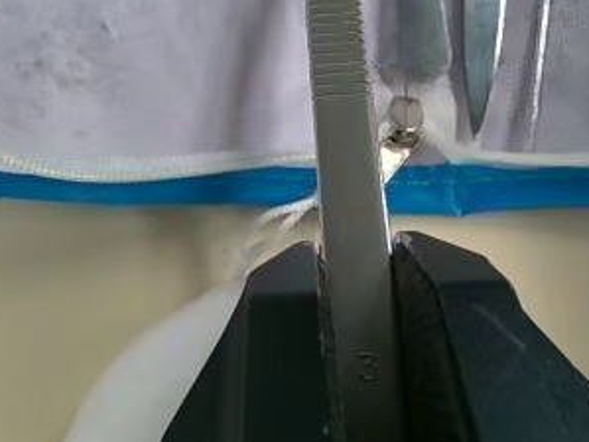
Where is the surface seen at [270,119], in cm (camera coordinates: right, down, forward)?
(-0.4, -1.8, 13.7)

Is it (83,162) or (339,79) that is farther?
(83,162)

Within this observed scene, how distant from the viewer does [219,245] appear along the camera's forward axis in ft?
0.44

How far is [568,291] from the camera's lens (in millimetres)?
136

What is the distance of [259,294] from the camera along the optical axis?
0.261ft

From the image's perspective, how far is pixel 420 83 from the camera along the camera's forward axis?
13.9cm

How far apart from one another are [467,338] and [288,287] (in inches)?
0.75

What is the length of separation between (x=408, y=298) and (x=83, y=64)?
81 millimetres

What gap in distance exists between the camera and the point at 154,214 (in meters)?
0.14

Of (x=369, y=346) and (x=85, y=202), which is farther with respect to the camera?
(x=85, y=202)

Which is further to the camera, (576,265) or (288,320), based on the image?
(576,265)

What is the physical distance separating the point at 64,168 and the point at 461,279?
7.8 cm

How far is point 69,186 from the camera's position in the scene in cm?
13.3

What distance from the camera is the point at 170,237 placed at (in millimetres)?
135

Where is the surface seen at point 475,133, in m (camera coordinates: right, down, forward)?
(0.032, -0.016, 0.137)

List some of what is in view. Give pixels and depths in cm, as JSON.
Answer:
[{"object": "flat silver instrument", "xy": [345, 87], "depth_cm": 10.3}]

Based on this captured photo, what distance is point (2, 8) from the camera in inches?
5.53

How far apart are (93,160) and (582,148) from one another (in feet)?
0.28
